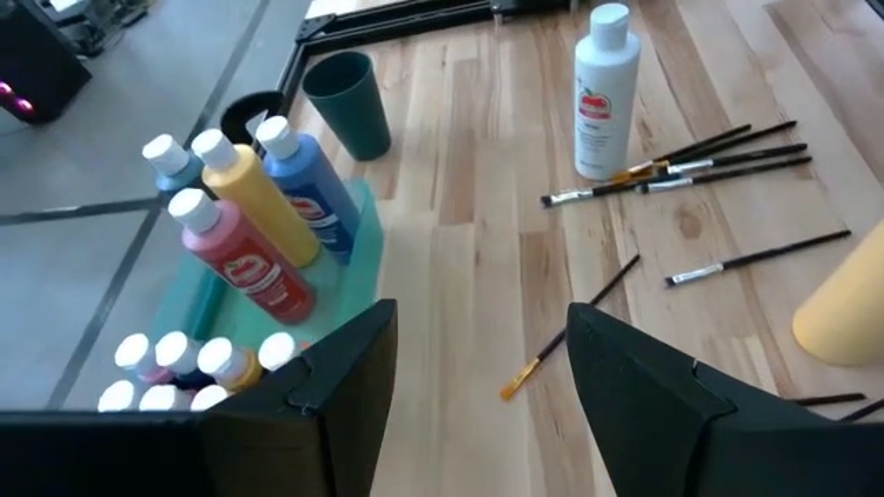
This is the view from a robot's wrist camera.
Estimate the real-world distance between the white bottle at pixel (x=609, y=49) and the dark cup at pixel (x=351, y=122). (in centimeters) 27.4
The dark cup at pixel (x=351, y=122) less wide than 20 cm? yep
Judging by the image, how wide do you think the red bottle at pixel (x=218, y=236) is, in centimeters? 4.3
